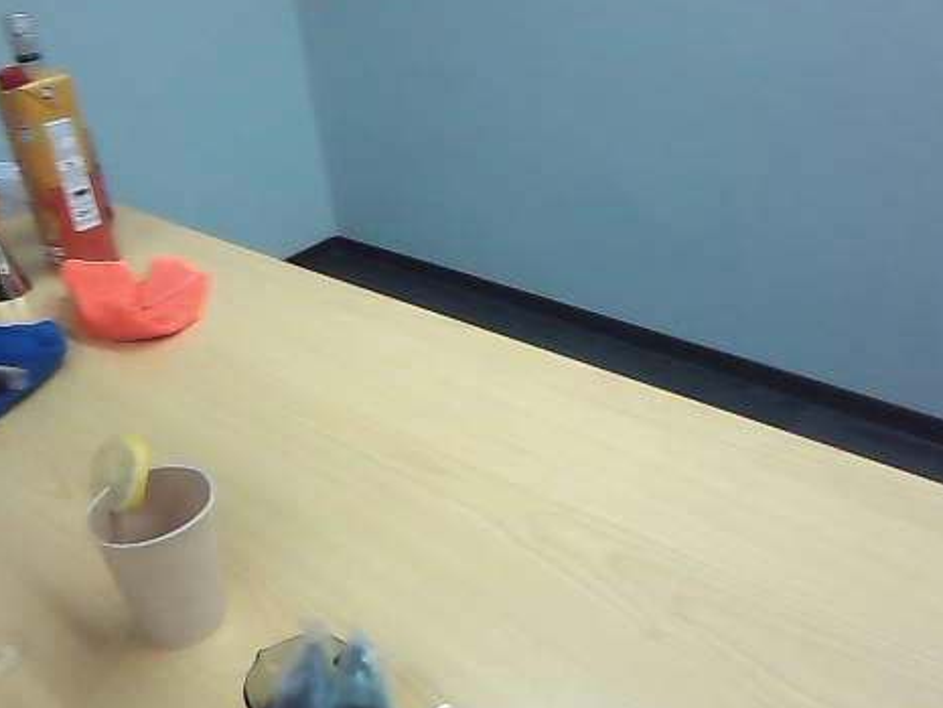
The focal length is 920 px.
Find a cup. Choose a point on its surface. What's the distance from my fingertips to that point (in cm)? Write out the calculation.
Where the fingertips would meet: pixel (337, 660), depth ≈ 9.6 cm
Cup: pixel (157, 546), depth ≈ 52.5 cm
Forward = object depth - fingertip depth = 52.5 - 9.6 = 42.9 cm
Right of the fingertips ≈ -14.2 cm
Down from the fingertips ≈ 10.2 cm
Straight-line distance = √(forward² + right² + down²) = √(42.9² + (-14.2)² + 10.2²) = 46.3 cm
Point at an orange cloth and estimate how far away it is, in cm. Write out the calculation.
Position in the image: (120, 309)
Opposite edges: (74, 300), (206, 297)
Size in the image = √((206 - 74)² + (300 - 297)²) = 132 px
Real size ≈ 13.4 cm
Depth = focal length × real size / size in the image = 920 × 13.4 / 132 = 93.4 cm
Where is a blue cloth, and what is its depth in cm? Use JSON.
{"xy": [31, 345], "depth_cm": 88.1}
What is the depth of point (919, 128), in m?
1.608
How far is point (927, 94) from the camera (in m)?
1.573
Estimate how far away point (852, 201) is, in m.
1.756
